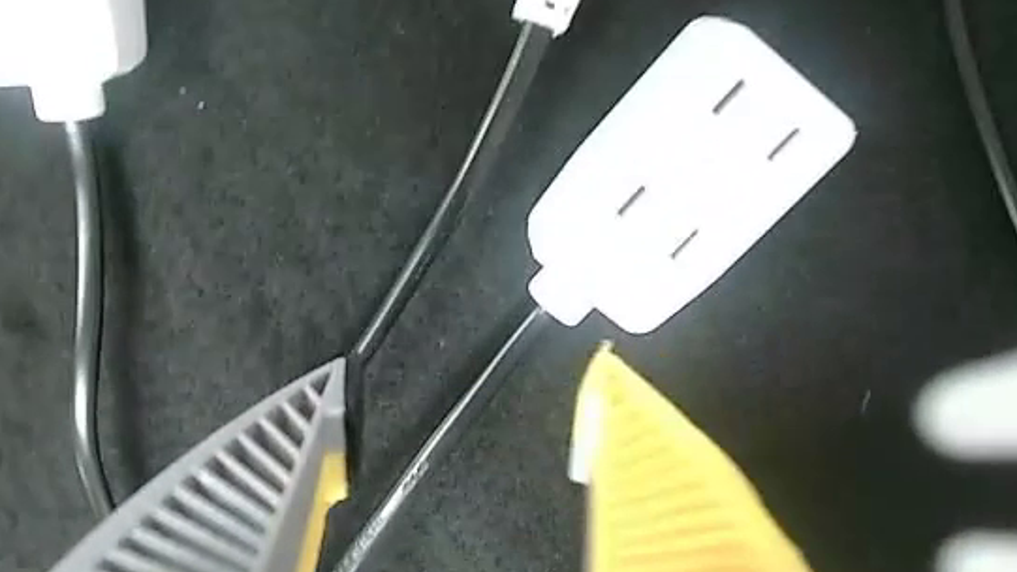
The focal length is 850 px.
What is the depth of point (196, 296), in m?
0.174
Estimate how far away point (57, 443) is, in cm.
18.8
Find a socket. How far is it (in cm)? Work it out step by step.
Position in the image: (692, 172)
Edges: (558, 319), (788, 65)
Apparent size = sqrt((788 - 558)^2 + (319 - 65)^2) = 343 px
Real size ≈ 5.7 cm
Distance = focal length * real size / apparent size = 850 * 5.7 / 343 = 14.1 cm
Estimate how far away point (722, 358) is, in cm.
17.0
